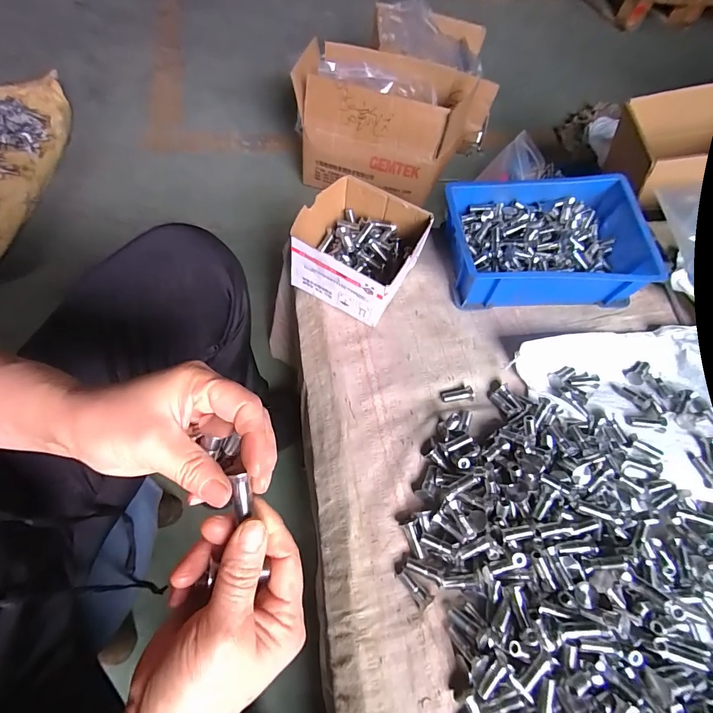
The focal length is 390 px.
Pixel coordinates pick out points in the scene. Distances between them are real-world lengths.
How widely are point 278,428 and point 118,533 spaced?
29.6 cm

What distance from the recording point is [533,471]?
38.8cm

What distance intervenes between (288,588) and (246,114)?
1574mm

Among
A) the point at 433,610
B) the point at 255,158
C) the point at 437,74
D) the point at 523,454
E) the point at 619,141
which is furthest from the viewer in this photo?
the point at 255,158

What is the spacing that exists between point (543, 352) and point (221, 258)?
390 millimetres

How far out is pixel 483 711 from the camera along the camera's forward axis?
0.31 metres

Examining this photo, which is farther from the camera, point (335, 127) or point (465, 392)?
point (335, 127)

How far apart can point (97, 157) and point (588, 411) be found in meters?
1.35

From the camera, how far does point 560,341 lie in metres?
0.49

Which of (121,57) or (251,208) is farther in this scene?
(121,57)

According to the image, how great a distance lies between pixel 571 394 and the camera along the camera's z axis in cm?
47.6

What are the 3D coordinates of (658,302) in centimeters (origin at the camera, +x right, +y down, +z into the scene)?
(45.4, -8.1, 58.3)

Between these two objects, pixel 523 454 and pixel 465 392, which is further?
pixel 465 392

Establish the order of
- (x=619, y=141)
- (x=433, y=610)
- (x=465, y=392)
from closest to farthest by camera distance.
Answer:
(x=433, y=610) → (x=465, y=392) → (x=619, y=141)

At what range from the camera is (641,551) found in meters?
0.37

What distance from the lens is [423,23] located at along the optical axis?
100.1 centimetres

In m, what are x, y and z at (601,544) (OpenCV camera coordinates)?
(0.235, 0.180, 0.372)

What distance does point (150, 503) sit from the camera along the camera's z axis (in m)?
0.49

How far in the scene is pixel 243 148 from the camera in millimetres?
1193

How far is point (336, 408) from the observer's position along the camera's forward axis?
0.43 metres

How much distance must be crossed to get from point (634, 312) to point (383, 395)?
40.6cm

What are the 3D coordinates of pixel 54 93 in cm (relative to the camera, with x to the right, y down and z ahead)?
(-88.3, -76.7, 113.5)

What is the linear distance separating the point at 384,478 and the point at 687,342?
1.497 ft
